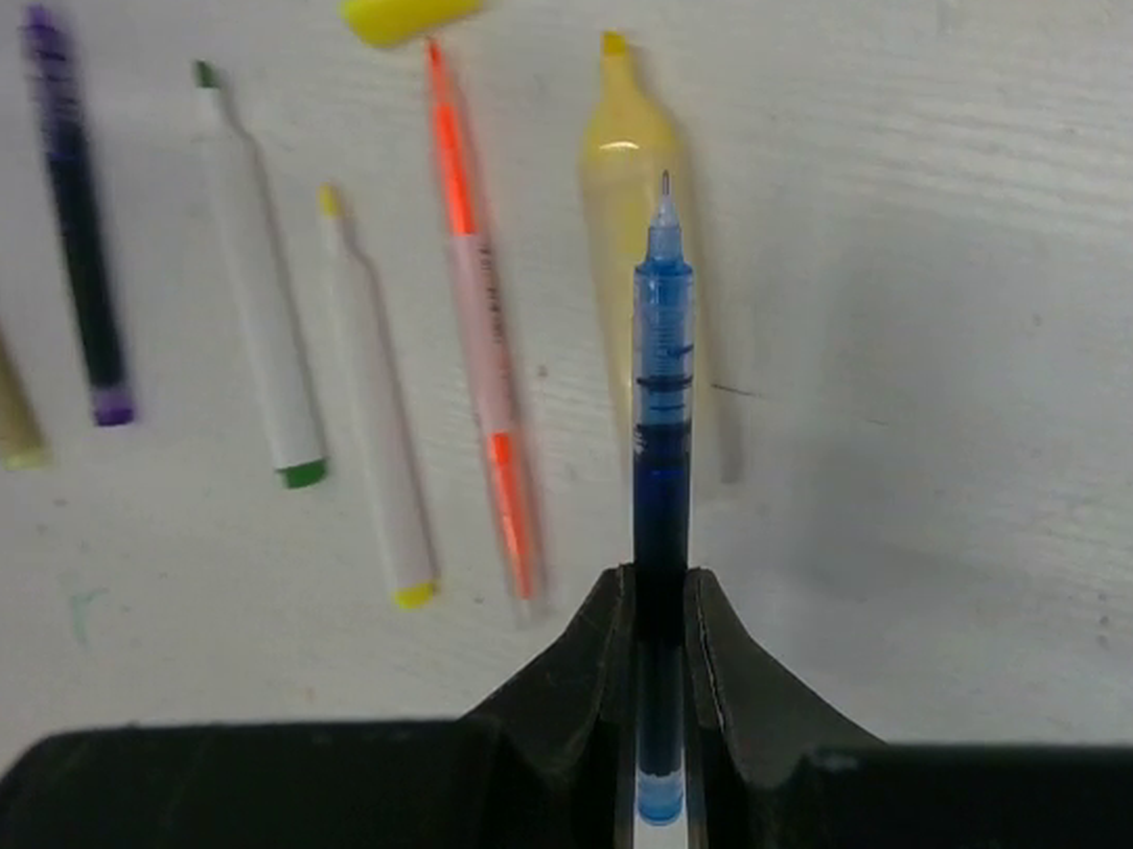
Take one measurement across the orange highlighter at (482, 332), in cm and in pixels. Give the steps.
Physical size ≈ 13.9 cm
Endpoints: (435, 44), (528, 603)
Apparent size = √((528 - 435)² + (603 - 44)²) = 567 px
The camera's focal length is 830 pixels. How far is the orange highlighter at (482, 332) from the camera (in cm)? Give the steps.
Distance from the camera = focal length · physical size / apparent size = 830 · 13.9 / 567 = 20.3 cm
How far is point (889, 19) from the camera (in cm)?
16.4
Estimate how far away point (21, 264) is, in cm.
24.8
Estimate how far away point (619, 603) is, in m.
0.120
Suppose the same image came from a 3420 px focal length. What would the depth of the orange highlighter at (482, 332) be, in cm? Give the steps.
Distance from the camera = focal length · physical size / apparent size = 3420 · 13.9 / 567 = 83.8 cm
